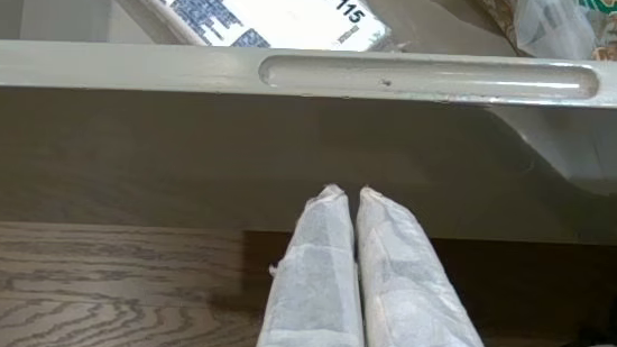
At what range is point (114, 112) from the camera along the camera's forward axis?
0.286 metres

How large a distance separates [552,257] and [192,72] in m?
0.630

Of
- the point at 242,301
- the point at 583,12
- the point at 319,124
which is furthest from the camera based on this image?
the point at 242,301

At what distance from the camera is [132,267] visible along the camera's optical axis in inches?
32.92

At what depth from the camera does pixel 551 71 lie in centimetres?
26.6

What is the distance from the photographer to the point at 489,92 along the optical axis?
0.267m

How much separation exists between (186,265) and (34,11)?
39.8 centimetres

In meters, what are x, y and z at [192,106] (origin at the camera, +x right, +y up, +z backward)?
(-0.043, 0.024, -0.276)

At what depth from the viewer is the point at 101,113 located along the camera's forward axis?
287 millimetres

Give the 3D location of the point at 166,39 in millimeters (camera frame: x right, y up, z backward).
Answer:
(-94, 87, -490)

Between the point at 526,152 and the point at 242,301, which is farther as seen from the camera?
the point at 242,301

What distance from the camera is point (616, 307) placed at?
2.551ft

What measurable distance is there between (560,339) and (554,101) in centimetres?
57.8

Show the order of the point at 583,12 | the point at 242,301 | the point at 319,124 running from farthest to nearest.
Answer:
the point at 242,301 > the point at 583,12 > the point at 319,124

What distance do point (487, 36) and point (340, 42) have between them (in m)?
0.108

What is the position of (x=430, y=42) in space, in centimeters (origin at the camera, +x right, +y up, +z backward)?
(8.1, 8.7, -50.5)

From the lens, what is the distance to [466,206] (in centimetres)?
38.2

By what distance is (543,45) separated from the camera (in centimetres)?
38.6

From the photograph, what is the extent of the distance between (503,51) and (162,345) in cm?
51.4

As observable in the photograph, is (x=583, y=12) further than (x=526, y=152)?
Yes

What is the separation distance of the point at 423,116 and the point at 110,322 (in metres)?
0.635

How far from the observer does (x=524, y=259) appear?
2.627 ft
